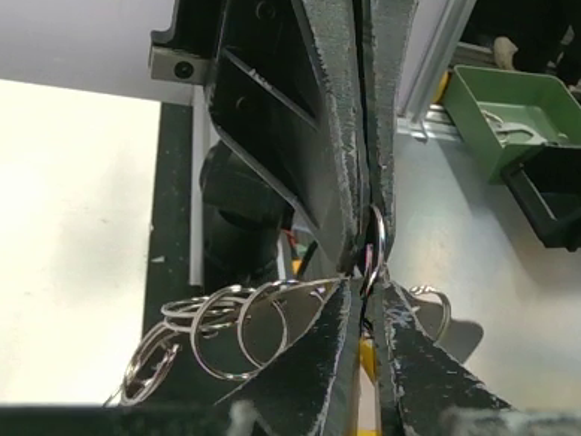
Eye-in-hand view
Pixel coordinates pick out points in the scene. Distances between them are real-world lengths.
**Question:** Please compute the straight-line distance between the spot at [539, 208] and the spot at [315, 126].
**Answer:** 652 mm

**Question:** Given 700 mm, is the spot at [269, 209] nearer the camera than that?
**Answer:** yes

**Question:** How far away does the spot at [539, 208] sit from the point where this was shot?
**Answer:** 754 mm

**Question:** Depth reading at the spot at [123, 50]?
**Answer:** 813 mm

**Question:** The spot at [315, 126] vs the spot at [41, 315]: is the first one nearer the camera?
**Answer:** yes

